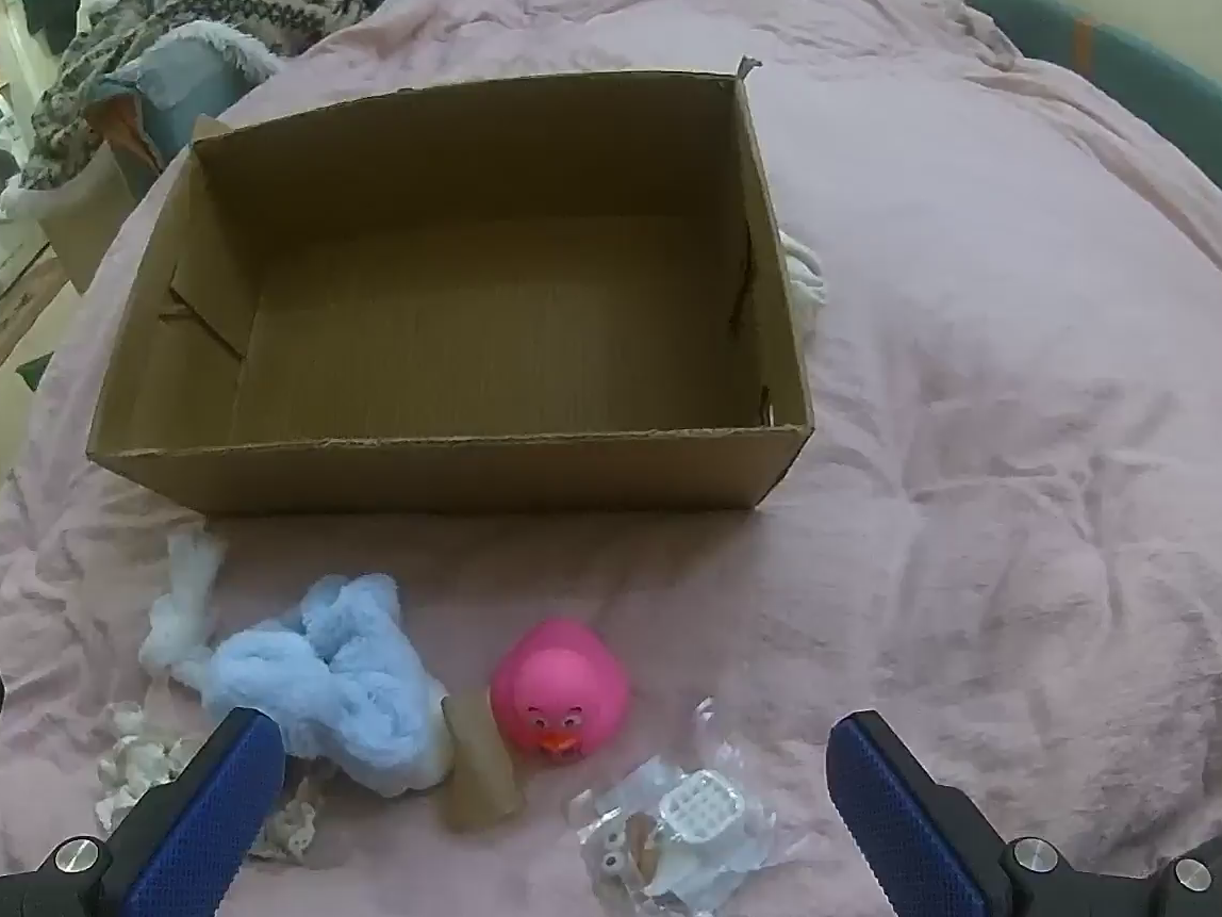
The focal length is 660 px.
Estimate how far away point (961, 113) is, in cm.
62.8
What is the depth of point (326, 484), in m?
0.25
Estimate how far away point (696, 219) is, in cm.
33.7
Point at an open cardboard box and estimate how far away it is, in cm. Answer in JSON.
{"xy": [456, 474], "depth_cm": 23.9}
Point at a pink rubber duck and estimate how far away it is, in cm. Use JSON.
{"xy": [560, 687], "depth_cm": 19.8}
